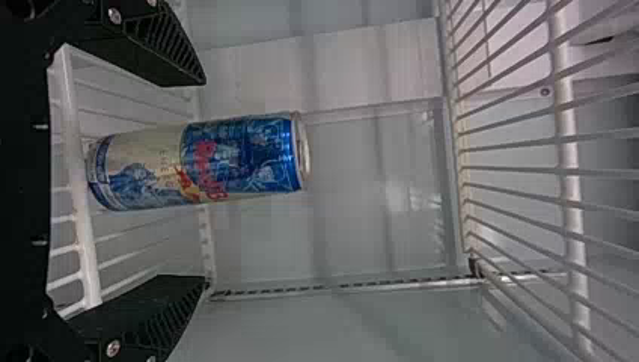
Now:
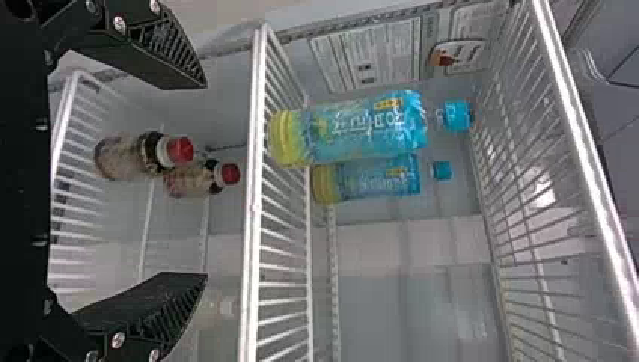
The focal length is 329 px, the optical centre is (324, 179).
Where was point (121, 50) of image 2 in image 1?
on the gripper
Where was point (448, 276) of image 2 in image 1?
[376, 122]
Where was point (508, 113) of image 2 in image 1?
out of view
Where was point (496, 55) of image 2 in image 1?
out of view
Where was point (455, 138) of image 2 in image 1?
out of view
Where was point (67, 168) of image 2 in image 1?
out of view
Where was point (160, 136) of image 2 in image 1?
out of view
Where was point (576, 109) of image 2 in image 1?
out of view
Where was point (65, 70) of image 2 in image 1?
out of view
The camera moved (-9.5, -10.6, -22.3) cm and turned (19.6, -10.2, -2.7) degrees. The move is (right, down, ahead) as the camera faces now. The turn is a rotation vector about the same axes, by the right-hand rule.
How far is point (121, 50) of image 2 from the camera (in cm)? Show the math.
Match in image 1: it moves with the camera, so can't triangulate
Depth ~ 12.1 cm
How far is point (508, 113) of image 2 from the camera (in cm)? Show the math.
Match in image 1: out of view, so can't triangulate
Depth ~ 42.0 cm
